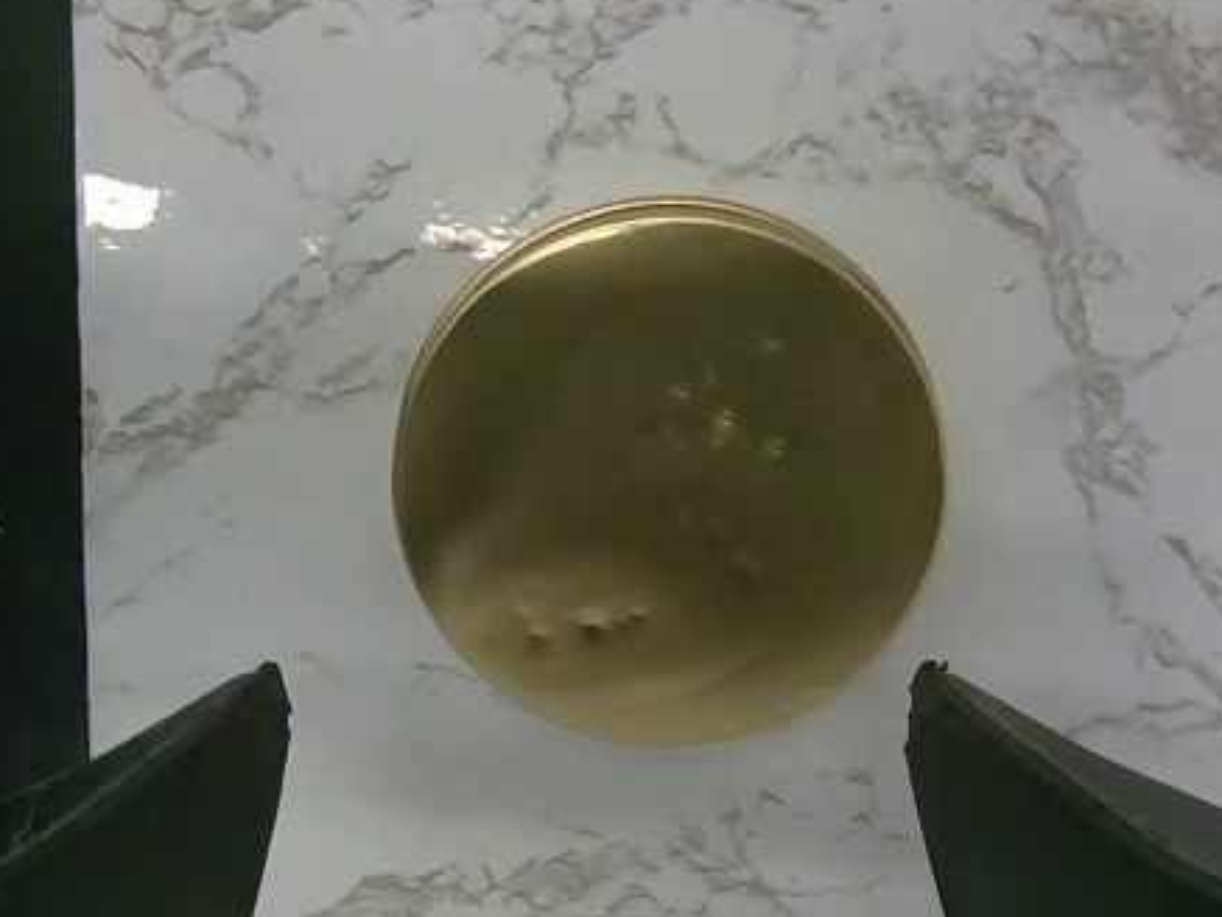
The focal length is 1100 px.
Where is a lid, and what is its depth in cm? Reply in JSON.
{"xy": [669, 465], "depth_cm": 16.1}
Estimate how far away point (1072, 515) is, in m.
0.173
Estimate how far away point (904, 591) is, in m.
0.167
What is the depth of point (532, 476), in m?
0.162
